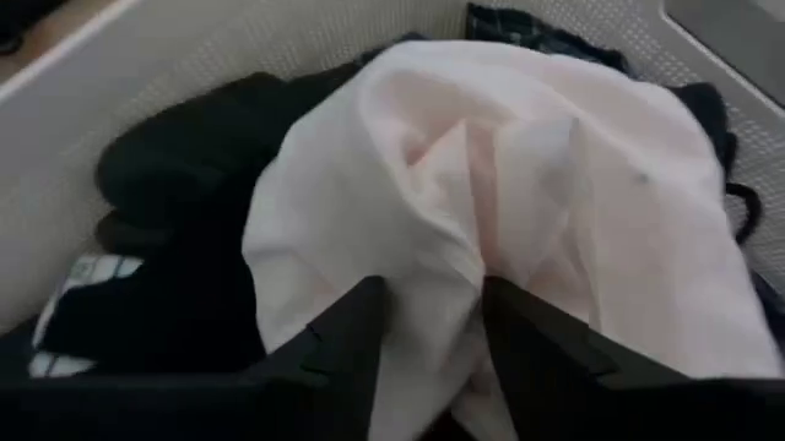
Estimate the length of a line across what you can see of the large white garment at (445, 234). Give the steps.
Physical size ≈ 13.7 cm
Opposite edges: (251, 268), (721, 186)
Size in the image = √((721 − 251)² + (268 − 186)²) = 477 px
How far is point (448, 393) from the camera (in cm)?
10.3
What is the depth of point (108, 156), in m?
0.166
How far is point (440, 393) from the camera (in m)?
0.104
